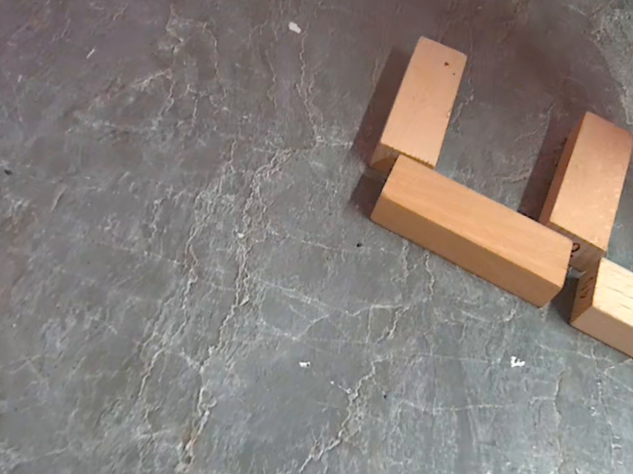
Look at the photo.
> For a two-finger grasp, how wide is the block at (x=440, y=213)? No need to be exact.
The span of the block at (x=440, y=213) from edge to edge is 3 cm.
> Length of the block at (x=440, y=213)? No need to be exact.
Tip to tip, the block at (x=440, y=213) measures about 8 cm.
